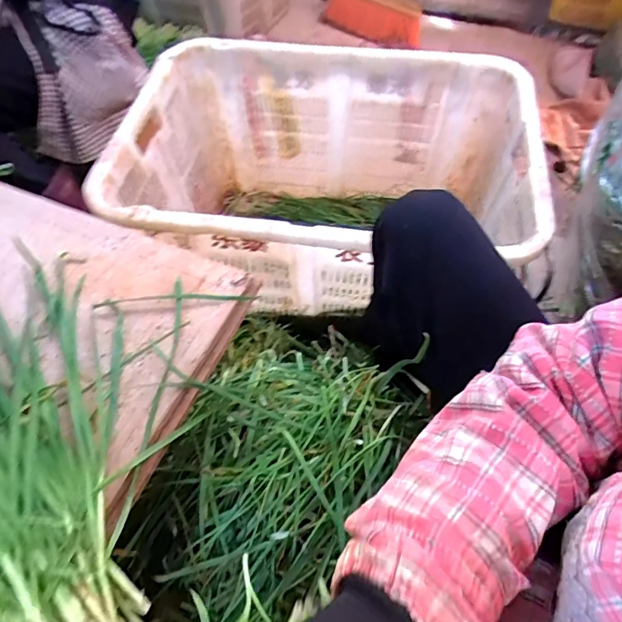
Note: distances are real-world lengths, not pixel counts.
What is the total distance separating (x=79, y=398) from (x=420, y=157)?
82.0cm

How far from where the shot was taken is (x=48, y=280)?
52.0 cm

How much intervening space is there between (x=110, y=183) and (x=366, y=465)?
1.828ft

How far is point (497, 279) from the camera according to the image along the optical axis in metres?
0.48

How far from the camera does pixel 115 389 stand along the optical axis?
0.45m

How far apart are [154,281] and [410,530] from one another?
402 mm

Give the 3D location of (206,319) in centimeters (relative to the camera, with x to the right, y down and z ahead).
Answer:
(-11.5, 1.0, 48.4)

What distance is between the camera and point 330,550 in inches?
19.40

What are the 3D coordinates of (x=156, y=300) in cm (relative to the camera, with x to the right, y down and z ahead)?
(-17.2, -1.2, 48.8)

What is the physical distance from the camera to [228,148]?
39.92 inches

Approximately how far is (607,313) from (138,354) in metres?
0.41

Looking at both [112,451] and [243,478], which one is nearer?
[112,451]

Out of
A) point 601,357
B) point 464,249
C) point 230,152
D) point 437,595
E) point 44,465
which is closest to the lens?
point 437,595

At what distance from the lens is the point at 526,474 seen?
0.24 metres

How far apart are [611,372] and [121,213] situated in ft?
1.96

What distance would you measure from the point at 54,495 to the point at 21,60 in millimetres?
775

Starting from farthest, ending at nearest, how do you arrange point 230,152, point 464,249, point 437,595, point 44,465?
point 230,152, point 464,249, point 44,465, point 437,595

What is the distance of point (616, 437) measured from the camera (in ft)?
0.80

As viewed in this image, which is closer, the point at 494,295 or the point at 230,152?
the point at 494,295

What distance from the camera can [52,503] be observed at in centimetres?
37.9

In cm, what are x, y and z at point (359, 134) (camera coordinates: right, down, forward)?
(10.4, -38.1, 94.4)

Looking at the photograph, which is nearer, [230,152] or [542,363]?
[542,363]

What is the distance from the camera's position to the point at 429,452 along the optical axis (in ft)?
0.90
